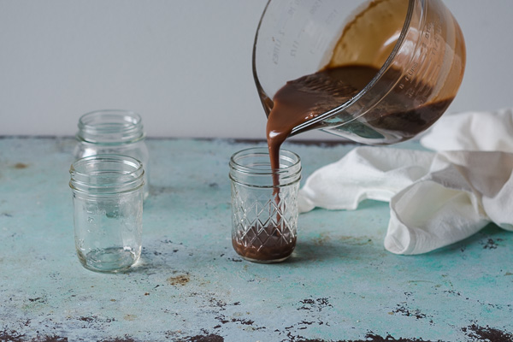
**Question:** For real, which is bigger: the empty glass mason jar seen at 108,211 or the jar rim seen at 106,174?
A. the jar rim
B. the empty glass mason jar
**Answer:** B

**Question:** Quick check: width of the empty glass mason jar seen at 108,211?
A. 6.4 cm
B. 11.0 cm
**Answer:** A

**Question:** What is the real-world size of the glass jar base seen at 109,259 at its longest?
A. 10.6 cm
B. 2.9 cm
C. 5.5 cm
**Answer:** C

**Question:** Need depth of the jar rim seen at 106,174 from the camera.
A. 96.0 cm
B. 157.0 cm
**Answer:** A

